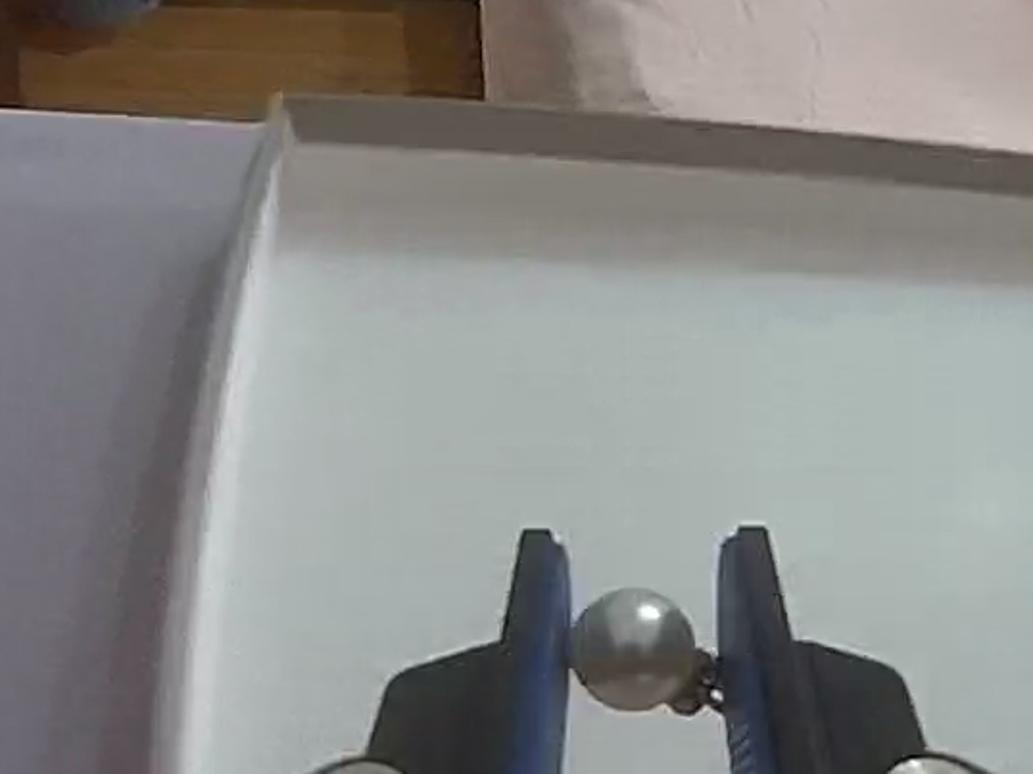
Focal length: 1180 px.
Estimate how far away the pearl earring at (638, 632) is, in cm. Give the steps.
Actual size ≈ 1.3 cm
Opposite edges: (638, 588), (638, 711)
Size in pixels = 711 - 588 = 123 px
Depth = focal length * actual size / size in pixels = 1180 * 1.3 / 123 = 12.5 cm
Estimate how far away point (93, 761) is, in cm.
18.5
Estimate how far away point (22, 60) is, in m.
1.584
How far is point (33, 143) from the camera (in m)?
0.318
